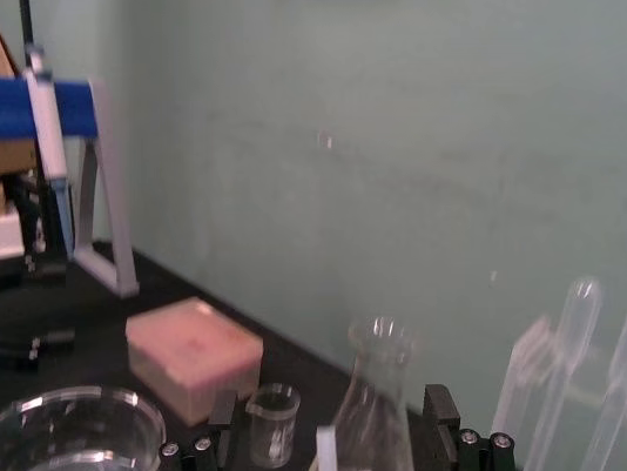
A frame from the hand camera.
1. Work out how far point <570, 96> is from the camera's viewpoint.
(A) 19.3 cm
(B) 91.5 cm
(C) 32.5 cm
(D) 54.5 cm
D
2. In this picture, how far from the camera is point <334, 261>?
(A) 42.6 cm
(B) 84.9 cm
B
3. is point <237, 331> behind point <90, 120> depth-wise
(A) No
(B) Yes
A
4. checking depth order, point <585, 169> or point <40, 430> nearer the camera?
(A) point <40, 430>
(B) point <585, 169>
A
5. How far from point <585, 169> is point <290, 317>?
(A) 29.0 cm
(B) 60.6 cm
(C) 41.9 cm
(D) 20.0 cm
B
